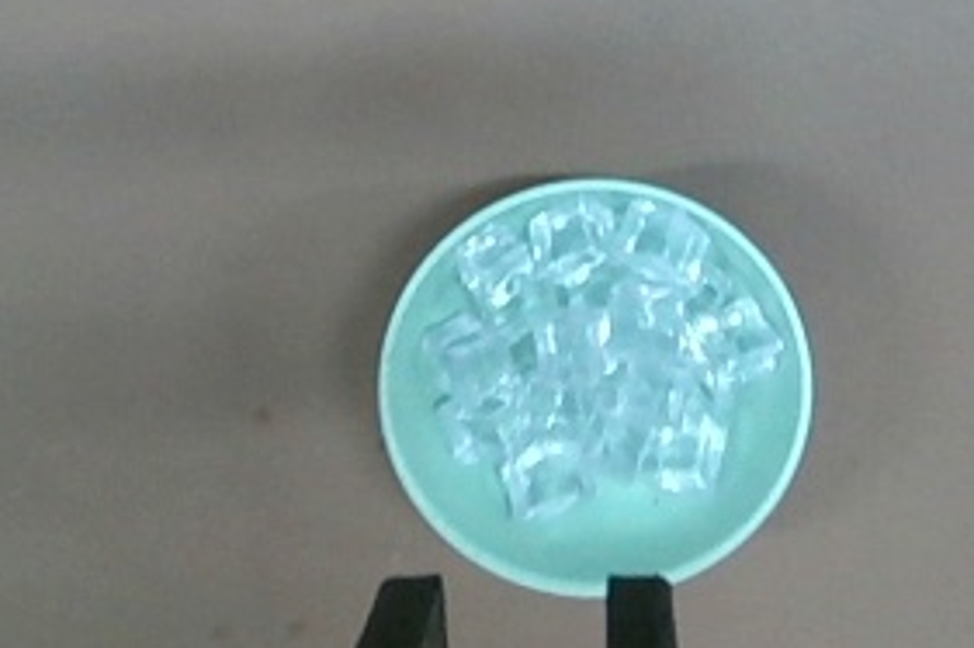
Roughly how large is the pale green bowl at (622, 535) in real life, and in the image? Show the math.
Real span ≈ 13.5 cm
Edges: (379, 388), (812, 388)
Span in the image = 812 − 379 = 433 px
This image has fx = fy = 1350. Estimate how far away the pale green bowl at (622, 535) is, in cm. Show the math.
Distance from the camera = focal length × real span ÷ span in the image = 1350 × 13.5 ÷ 433 = 42.1 cm
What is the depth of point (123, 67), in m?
0.45
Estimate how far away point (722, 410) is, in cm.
43.0
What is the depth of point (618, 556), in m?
0.43
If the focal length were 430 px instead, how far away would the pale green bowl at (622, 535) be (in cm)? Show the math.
Distance from the camera = focal length × real span ÷ span in the image = 430 × 13.5 ÷ 433 = 13.4 cm
